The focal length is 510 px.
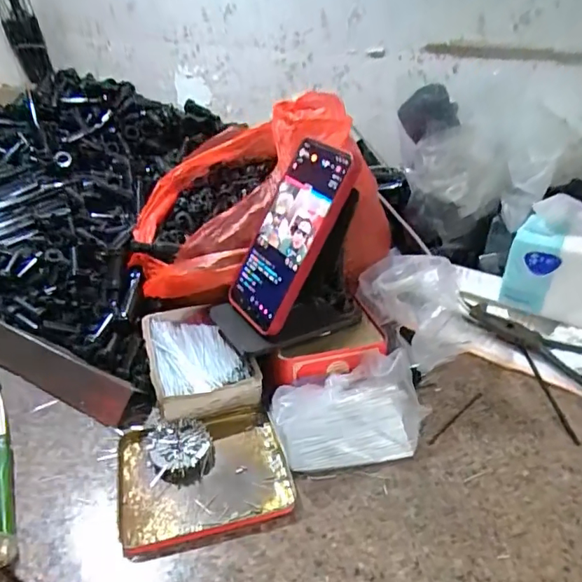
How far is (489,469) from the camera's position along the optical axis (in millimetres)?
379

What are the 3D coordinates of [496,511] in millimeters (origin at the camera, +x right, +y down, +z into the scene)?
(143, 154, 347)

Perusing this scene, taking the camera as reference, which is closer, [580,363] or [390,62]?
[580,363]

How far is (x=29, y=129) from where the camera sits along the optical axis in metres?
0.985

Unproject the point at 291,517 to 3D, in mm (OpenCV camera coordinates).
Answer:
(1, 155, 343)

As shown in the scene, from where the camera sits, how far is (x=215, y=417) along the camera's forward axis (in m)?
0.419

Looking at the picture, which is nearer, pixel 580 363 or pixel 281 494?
pixel 281 494

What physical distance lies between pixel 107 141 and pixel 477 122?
0.706 m

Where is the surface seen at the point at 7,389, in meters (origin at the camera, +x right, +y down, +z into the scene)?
(-0.264, 0.091, 0.475)

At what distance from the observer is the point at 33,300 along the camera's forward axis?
54.4 centimetres

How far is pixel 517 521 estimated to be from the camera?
34.0cm

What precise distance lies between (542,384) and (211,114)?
0.765 m

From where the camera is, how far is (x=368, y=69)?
0.678m

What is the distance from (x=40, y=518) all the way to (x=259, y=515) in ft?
0.495

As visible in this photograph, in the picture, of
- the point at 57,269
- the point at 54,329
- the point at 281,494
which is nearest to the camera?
the point at 281,494

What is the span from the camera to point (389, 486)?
1.200 ft

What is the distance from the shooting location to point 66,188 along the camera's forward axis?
0.718 m

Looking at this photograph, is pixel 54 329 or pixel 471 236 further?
pixel 471 236

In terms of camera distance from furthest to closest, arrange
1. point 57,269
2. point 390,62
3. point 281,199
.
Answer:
1. point 390,62
2. point 57,269
3. point 281,199

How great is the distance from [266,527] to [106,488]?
12.2 cm

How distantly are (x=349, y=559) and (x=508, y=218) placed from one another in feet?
1.313

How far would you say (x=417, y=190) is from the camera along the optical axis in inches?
24.47

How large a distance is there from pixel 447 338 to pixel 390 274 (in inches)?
3.78
